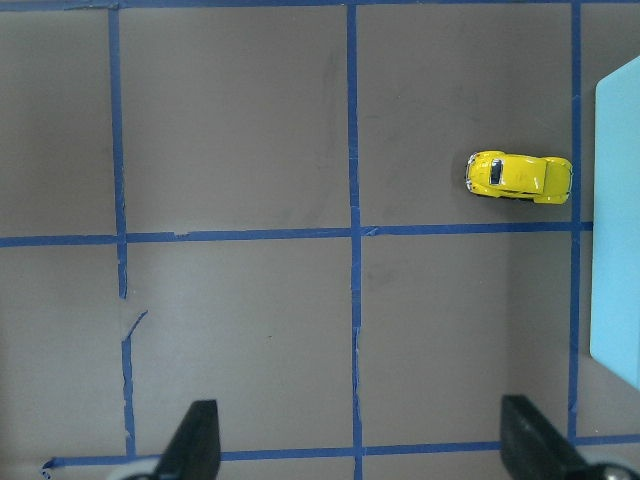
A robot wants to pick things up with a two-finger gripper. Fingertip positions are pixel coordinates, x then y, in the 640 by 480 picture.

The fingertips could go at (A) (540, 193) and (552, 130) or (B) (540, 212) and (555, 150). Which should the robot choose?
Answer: B

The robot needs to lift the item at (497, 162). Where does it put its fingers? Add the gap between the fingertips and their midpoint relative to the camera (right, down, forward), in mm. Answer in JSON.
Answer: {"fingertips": [[513, 209], [521, 147]], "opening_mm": 65, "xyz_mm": [204, -64, 486]}

